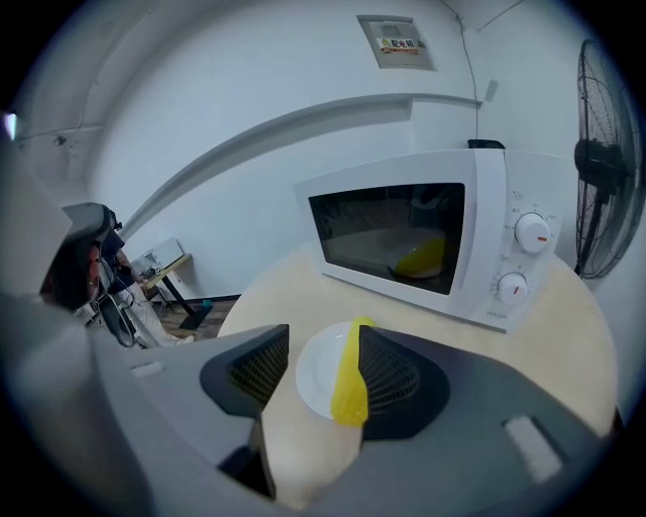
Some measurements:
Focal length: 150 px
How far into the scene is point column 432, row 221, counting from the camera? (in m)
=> 0.168 meters
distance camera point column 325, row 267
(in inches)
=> 15.4 inches
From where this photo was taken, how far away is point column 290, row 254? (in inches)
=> 24.5 inches
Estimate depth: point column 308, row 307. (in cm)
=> 33.3 centimeters
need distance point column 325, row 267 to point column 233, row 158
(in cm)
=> 124.0 centimeters
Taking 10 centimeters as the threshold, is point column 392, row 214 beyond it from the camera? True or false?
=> true
